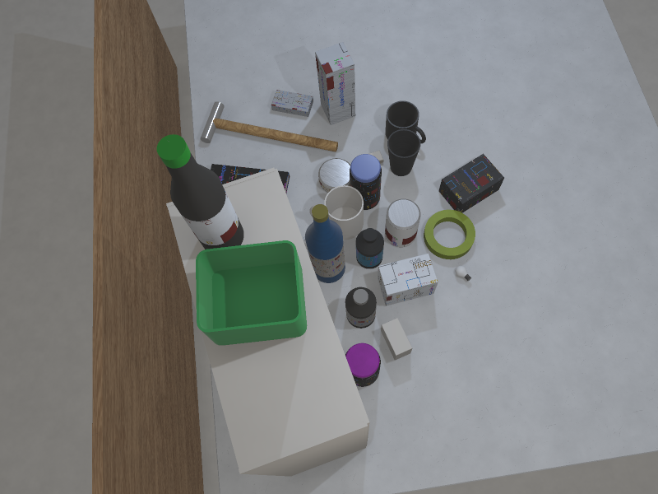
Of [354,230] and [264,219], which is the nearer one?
[264,219]

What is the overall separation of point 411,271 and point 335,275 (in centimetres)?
17.0

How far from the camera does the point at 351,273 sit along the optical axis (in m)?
1.327

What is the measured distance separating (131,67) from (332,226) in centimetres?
95.3

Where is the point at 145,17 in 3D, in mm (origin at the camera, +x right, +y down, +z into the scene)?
(-621, -777, 1966)

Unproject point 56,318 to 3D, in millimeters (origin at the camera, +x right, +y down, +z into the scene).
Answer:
(-929, 242, 1974)

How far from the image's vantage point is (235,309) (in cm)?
75.7

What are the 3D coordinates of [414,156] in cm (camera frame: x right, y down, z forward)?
(19.7, -20.6, 132.8)

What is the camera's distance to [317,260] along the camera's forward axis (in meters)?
1.194

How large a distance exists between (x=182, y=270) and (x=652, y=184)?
54.23 inches

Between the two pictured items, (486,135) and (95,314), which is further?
(486,135)

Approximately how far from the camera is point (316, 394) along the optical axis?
714 millimetres

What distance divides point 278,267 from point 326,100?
0.731 metres

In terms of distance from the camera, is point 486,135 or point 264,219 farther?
point 486,135

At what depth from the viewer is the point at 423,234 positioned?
4.414ft

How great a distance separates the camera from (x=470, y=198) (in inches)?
51.68

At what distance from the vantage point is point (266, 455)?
27.19 inches

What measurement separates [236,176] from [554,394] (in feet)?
2.845

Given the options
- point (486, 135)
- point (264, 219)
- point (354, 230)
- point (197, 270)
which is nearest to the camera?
point (197, 270)

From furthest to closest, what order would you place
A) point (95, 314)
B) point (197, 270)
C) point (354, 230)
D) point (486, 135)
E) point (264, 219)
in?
point (486, 135), point (354, 230), point (95, 314), point (264, 219), point (197, 270)

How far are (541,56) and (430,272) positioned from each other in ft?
2.342

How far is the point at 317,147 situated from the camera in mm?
1441

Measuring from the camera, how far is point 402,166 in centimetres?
135.7
